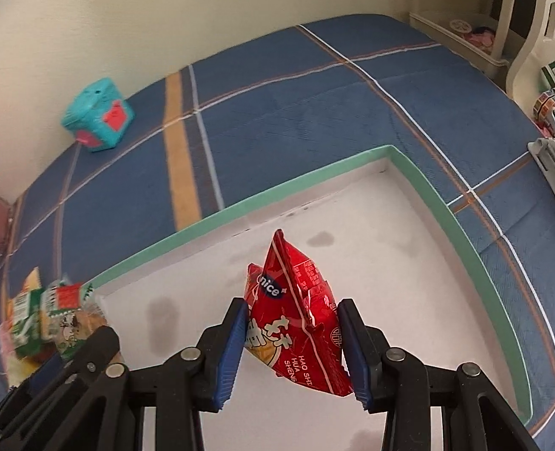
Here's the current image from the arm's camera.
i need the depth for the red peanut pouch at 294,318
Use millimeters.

In camera coordinates, the red peanut pouch at 294,318 has a depth of 94 mm.

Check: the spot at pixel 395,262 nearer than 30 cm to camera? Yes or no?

Yes.

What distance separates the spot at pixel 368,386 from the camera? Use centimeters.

The z-distance from the camera to the spot at pixel 368,386 is 6.3 cm.

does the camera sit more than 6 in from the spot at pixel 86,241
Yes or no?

Yes.

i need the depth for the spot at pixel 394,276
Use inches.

From where the picture was taken, the spot at pixel 394,276 is about 6.4 in away.

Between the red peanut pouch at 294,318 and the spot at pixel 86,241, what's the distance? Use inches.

The vector from the red peanut pouch at 294,318 to the spot at pixel 86,241 has a length of 10.6 in.

